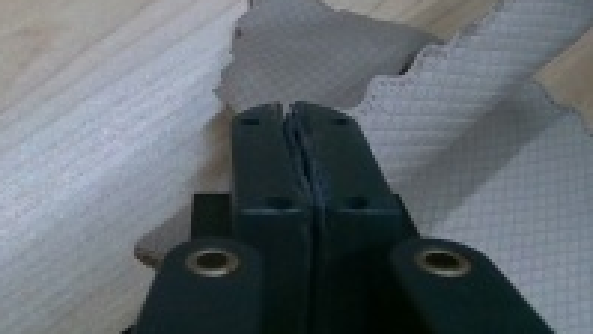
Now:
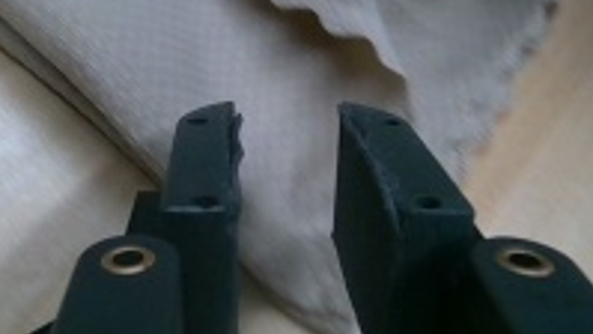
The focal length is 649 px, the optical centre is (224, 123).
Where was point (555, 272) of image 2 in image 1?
on the gripper
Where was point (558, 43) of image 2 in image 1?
out of view
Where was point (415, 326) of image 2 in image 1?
on the gripper
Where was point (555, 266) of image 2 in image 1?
on the gripper
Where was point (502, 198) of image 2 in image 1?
out of view
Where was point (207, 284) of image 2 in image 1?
on the gripper
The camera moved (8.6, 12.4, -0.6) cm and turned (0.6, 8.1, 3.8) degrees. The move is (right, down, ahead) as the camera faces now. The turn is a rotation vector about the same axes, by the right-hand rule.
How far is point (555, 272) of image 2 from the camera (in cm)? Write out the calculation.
Same point in image 1: it moves with the camera, so can't triangulate
Depth ≈ 6.2 cm
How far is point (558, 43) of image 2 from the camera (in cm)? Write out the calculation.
Same point in image 1: out of view, so can't triangulate
Depth ≈ 18.3 cm
